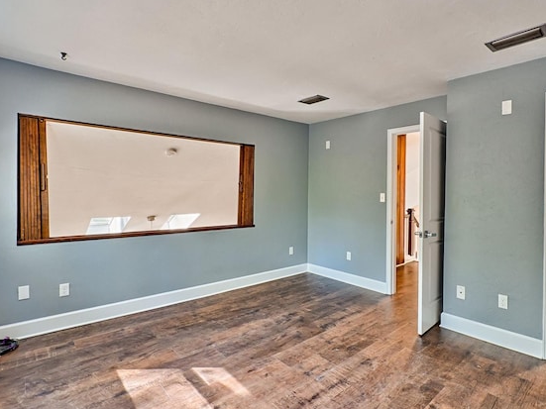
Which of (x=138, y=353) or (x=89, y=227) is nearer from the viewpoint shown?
(x=138, y=353)

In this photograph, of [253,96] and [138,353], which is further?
[253,96]

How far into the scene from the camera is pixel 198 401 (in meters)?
1.97

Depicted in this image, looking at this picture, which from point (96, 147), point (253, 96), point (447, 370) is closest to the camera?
point (447, 370)

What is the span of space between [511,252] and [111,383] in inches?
127

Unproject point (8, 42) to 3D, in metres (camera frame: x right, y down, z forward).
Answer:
(-1.91, -1.17, 2.23)

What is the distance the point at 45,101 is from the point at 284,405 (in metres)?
3.06

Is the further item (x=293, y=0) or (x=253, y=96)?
(x=253, y=96)

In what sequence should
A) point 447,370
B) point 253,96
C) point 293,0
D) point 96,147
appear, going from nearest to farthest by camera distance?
point 293,0 → point 447,370 → point 96,147 → point 253,96

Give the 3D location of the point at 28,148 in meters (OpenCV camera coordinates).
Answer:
(-2.09, -0.48, 2.65)

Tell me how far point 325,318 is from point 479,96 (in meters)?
2.52

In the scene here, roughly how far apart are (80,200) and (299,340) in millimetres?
2386

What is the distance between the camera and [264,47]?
91.3 inches

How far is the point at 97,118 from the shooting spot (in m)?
2.98

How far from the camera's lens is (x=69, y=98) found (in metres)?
2.83

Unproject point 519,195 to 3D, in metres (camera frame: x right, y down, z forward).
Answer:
(2.01, -0.07, 2.65)

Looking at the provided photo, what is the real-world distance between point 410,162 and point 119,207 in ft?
16.1

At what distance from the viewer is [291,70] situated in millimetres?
2774

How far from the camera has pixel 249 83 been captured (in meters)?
3.11

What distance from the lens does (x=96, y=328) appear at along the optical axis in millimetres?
2922

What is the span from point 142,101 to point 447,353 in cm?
365

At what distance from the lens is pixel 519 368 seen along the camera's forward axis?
2.39 meters

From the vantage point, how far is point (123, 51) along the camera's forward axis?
2.37m
